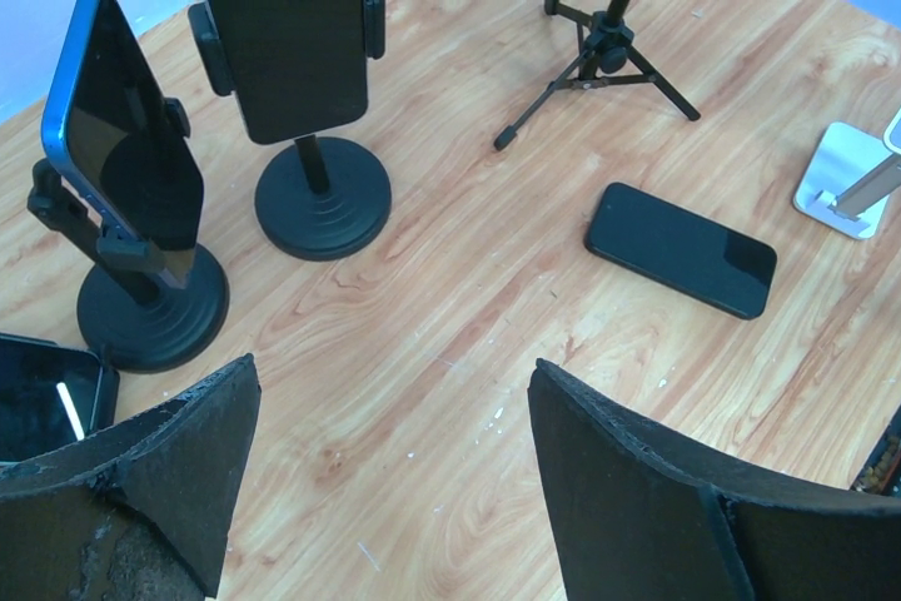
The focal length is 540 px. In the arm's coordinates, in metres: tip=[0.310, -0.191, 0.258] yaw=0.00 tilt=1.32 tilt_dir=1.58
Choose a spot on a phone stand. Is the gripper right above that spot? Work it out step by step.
Phone stand: pixel (324, 190)
Going straight down, the gripper lands at: (404, 478)
Error right in the image ≈ -0.065 m
Error up in the image ≈ 0.217 m
Image right, in the arm's axes = (cos(yaw), sin(yaw)) = (cos(0.00), sin(0.00)) = (1.000, 0.000)
Image up, in the arm's axes = (-sin(yaw), cos(yaw)) = (0.000, 1.000)
Move = error right × image right + error up × image up = -0.065 × (1.000, 0.000) + 0.217 × (0.000, 1.000) = (-0.065, 0.217) m
Goal = tip + move = (0.310, -0.191) + (-0.065, 0.217) = (0.245, 0.026) m
Length of the move = √((-0.065)² + 0.217²) = 0.227 m
Lined up (within 0.02 m)? 0.227 ≥ 0.02, so no
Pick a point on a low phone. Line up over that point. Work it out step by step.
Low phone: pixel (294, 50)
Going straight down, the gripper lands at: (404, 478)
Error right in the image ≈ -0.051 m
Error up in the image ≈ 0.173 m
Image right, in the arm's axes = (cos(yaw), sin(yaw)) = (cos(0.00), sin(0.00)) = (1.000, 0.000)
Image up, in the arm's axes = (-sin(yaw), cos(yaw)) = (0.000, 1.000)
Move = error right × image right + error up × image up = -0.051 × (1.000, 0.000) + 0.173 × (0.000, 1.000) = (-0.051, 0.173) m
Goal = tip + move = (0.310, -0.191) + (-0.051, 0.173) = (0.259, -0.018) m
Length of the move = √((-0.051)² + 0.173²) = 0.180 m
Lined up before the move (within 0.02 m)? 0.180 ≥ 0.02, so no
